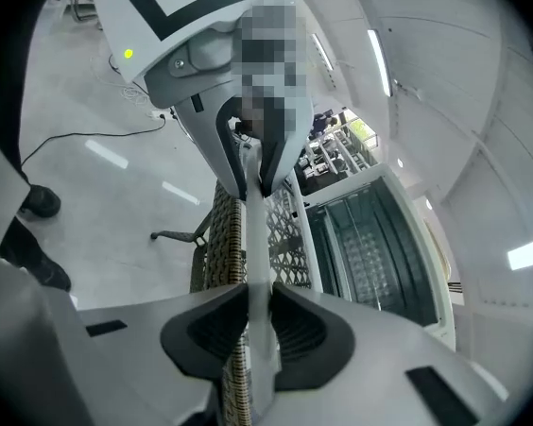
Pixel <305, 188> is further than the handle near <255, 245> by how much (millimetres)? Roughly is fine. 2213 mm
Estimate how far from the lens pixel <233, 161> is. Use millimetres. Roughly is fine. 119 mm
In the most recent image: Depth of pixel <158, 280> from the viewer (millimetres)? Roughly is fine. 595 mm
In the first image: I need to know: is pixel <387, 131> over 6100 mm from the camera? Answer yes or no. no
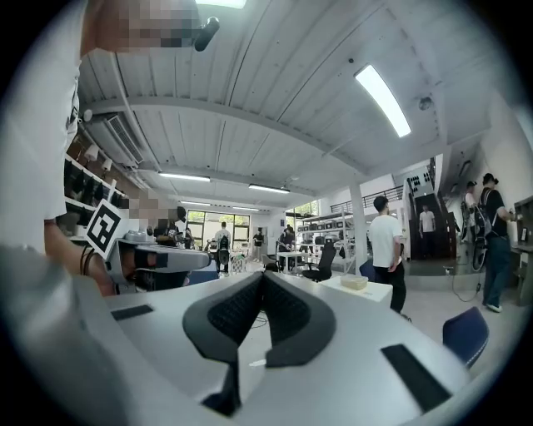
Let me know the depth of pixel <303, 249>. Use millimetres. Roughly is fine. 4336 mm
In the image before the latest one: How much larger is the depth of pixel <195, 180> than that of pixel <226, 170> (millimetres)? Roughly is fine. 895 mm
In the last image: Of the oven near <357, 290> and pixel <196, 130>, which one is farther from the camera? pixel <196, 130>
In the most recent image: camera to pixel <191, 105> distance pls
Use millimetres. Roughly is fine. 1160 mm
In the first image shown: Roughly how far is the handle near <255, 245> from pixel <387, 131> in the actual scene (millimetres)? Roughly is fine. 4510 mm
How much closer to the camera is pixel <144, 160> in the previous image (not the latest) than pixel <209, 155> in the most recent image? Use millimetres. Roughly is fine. 1723 mm
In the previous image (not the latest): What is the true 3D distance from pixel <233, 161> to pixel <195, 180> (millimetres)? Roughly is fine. 1059 mm
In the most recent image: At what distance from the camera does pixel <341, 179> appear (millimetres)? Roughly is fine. 3442 mm
